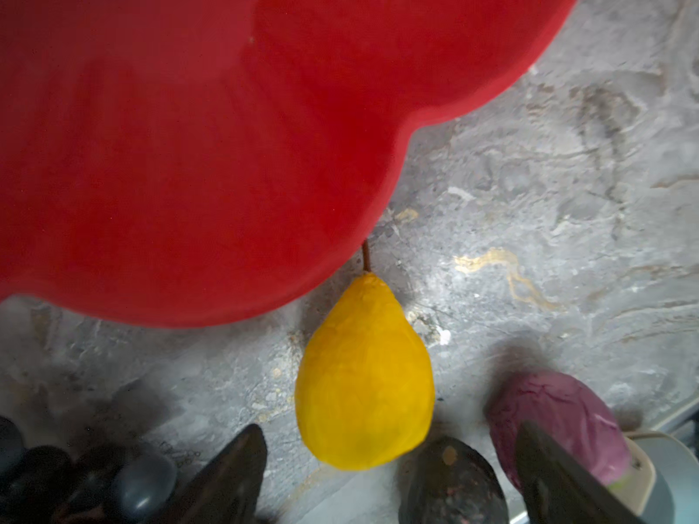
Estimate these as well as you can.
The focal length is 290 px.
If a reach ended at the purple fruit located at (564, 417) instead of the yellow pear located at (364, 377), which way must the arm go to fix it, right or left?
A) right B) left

B

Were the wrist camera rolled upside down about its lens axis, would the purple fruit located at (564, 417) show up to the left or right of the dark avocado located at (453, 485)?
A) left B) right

A

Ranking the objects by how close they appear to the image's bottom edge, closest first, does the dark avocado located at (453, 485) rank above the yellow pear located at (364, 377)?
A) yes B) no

A

